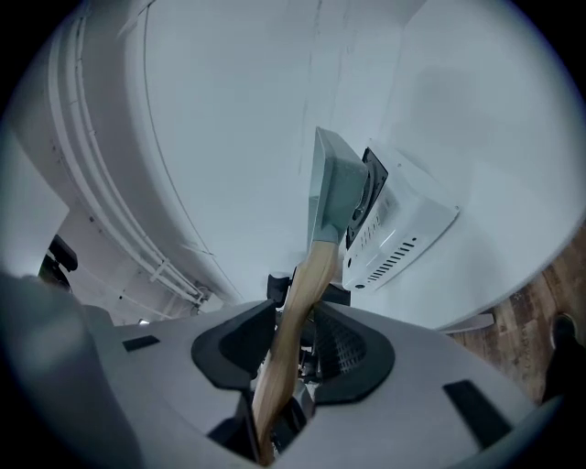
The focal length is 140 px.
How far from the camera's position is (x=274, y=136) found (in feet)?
1.862

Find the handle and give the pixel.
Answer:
(303, 293)

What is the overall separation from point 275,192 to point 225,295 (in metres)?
3.860

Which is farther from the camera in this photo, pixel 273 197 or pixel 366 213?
pixel 273 197

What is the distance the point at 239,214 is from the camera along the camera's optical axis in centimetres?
100.4

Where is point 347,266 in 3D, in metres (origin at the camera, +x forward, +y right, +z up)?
(0.304, 0.122, -0.078)

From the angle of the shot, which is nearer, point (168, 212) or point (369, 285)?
point (369, 285)

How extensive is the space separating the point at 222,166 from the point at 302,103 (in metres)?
0.577

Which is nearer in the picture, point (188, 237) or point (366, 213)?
point (366, 213)

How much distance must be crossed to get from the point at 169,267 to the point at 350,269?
2.486m

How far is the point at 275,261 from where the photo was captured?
133.7cm

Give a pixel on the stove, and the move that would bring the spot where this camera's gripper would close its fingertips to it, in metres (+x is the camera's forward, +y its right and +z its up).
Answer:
(394, 228), offset (0.052, 0.138, 0.058)

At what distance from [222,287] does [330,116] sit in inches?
139.43

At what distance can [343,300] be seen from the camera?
0.939 metres

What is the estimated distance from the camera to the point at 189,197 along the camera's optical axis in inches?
40.20

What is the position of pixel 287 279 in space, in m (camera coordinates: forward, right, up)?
(1.078, -0.062, -0.382)

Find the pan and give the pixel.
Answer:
(330, 197)

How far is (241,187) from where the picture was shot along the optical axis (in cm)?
82.1

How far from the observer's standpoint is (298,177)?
68.5 centimetres

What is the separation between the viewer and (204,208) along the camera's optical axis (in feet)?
3.497
